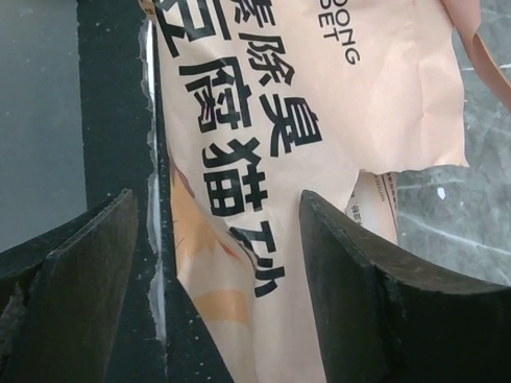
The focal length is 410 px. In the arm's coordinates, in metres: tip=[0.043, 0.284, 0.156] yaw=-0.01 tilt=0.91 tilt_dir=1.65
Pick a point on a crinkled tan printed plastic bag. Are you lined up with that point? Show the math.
Crinkled tan printed plastic bag: pixel (282, 105)
Where the gripper would land, going straight down: (218, 199)
Error right in the image ≈ 0.024 m
Error up in the image ≈ 0.036 m
Image right, in the arm's axes = (cos(yaw), sin(yaw)) = (cos(-0.01), sin(-0.01)) = (1.000, -0.010)
Image up, in the arm's axes = (-sin(yaw), cos(yaw)) = (0.010, 1.000)
Move = error right × image right + error up × image up = 0.024 × (1.000, -0.010) + 0.036 × (0.010, 1.000) = (0.024, 0.036) m
New position = tip + move = (0.043, 0.284) + (0.024, 0.036) = (0.067, 0.320) m
Distance to move = √(0.024² + 0.036²) = 0.043 m
Lined up (within 0.02 m)? 0.043 ≥ 0.02, so no
